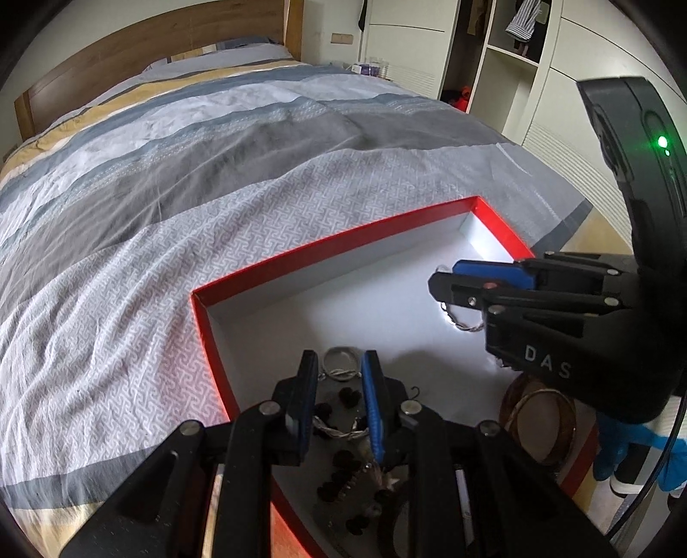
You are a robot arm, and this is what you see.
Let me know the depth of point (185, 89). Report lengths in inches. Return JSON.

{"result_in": 23.4}

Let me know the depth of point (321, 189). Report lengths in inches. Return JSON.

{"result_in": 8.3}

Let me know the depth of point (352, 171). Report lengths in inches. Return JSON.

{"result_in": 8.9}

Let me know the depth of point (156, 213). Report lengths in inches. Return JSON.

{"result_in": 7.5}

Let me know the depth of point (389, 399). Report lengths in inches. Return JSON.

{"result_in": 3.3}

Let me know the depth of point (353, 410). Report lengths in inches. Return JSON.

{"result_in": 4.7}

